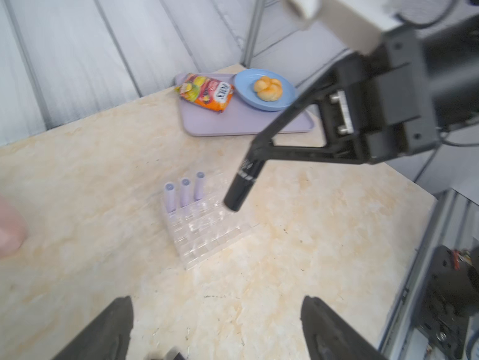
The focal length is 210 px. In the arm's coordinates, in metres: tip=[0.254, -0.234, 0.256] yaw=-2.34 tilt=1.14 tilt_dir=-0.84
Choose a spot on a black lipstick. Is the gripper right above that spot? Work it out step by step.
Black lipstick: pixel (242, 187)
Going straight down, the gripper lands at: (184, 340)
Offset right in the image ≈ 0.033 m
Offset up in the image ≈ 0.092 m
Image right, in the arm's axes = (cos(yaw), sin(yaw)) = (cos(-2.34), sin(-2.34)) = (-0.696, -0.718)
Image up, in the arm's axes = (-sin(yaw), cos(yaw)) = (0.718, -0.696)
Move = offset right × image right + offset up × image up = 0.033 × (-0.696, -0.718) + 0.092 × (0.718, -0.696) = (0.043, -0.088) m
Target = tip + move = (0.254, -0.234) + (0.043, -0.088) = (0.297, -0.322) m
Distance to move = √(0.043² + (-0.088)²) = 0.098 m
Lined up (within 0.02 m)? 0.098 ≥ 0.02, so no
